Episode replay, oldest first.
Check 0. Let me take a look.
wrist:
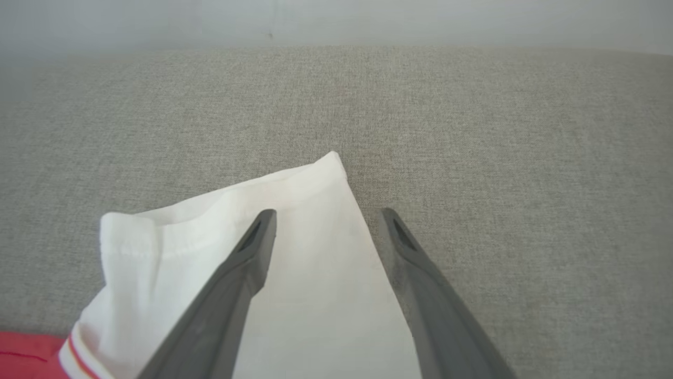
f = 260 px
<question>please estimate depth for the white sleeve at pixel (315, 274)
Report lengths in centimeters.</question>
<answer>12.0 cm.</answer>
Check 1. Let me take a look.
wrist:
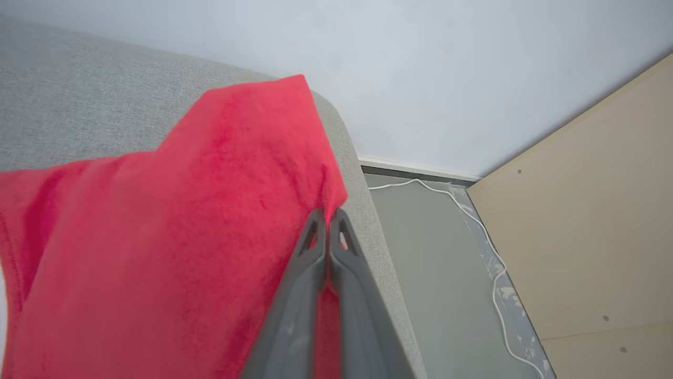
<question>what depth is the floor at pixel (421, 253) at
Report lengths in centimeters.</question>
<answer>73.1 cm.</answer>
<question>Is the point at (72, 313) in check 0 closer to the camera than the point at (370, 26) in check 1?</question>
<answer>Yes.</answer>
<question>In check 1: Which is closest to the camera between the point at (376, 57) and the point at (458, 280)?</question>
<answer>The point at (376, 57).</answer>
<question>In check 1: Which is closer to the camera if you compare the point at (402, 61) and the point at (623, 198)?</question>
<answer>The point at (402, 61).</answer>
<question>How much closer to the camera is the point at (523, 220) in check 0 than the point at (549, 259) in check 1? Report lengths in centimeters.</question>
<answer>60.8 cm.</answer>
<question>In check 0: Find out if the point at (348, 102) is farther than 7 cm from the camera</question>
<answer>Yes.</answer>
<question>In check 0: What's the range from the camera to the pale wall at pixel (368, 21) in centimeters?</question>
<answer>28.2 cm.</answer>
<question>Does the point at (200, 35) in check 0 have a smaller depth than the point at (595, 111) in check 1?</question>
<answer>Yes.</answer>
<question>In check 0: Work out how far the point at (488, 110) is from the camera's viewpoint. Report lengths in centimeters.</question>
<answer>15.7 cm.</answer>
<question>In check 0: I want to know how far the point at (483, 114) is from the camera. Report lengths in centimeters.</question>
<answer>15.6 cm.</answer>
